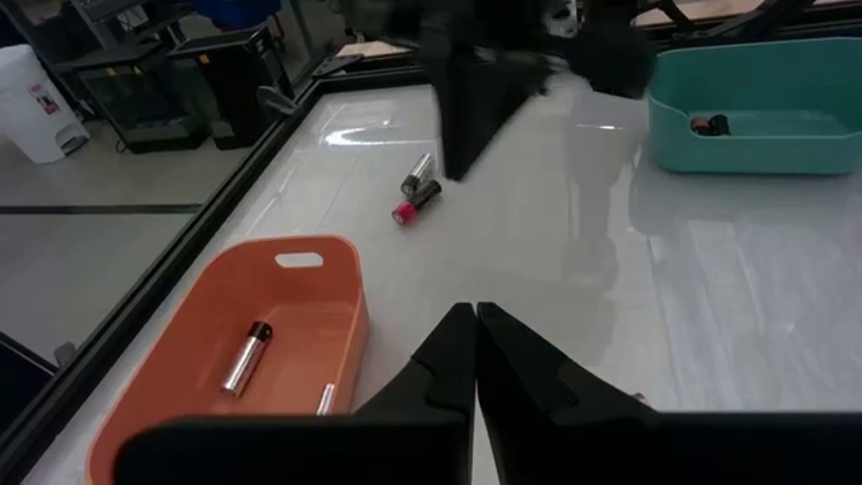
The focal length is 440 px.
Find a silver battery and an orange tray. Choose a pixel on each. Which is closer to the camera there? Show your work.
Silver battery: pixel (249, 354), depth ≈ 28.2 cm
Orange tray: pixel (306, 298), depth ≈ 31.2 cm
Depths: 28.2 < 31.2
Closer to the camera: silver battery
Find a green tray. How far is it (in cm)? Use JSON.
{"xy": [783, 86], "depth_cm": 35.4}
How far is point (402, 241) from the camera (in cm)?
35.1
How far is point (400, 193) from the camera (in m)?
0.40
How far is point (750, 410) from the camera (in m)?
0.21
